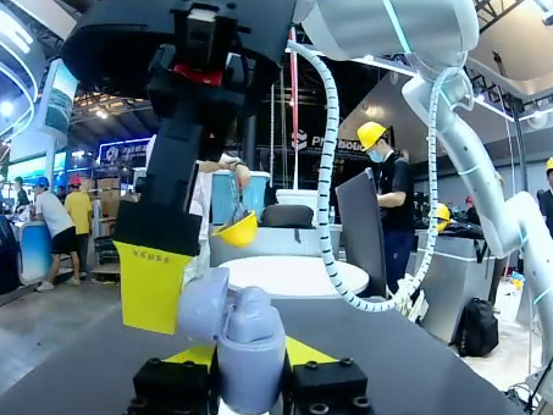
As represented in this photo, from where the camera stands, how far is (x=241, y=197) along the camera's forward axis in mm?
1349

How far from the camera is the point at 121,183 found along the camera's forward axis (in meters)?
5.072

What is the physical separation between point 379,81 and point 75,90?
16.820 ft

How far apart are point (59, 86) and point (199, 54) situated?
3479 mm

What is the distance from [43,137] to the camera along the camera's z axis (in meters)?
2.197

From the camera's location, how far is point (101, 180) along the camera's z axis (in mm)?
4941

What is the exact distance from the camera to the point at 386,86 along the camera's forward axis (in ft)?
14.271

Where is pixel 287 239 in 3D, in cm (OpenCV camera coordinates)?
(6.1, 17.6, 140.3)

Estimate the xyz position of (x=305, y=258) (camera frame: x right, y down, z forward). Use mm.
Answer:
(162, 273, 1377)

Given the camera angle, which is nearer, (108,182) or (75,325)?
(75,325)

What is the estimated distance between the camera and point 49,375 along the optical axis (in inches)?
7.21

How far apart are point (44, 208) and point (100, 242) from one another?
3.039ft

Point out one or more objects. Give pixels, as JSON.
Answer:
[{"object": "pale blue case", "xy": [238, 326]}]

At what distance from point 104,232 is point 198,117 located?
3566 mm

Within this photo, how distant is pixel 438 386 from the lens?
239 mm

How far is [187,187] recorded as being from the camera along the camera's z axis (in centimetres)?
8.1

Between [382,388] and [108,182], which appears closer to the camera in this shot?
[382,388]

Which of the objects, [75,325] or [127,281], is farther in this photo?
[75,325]
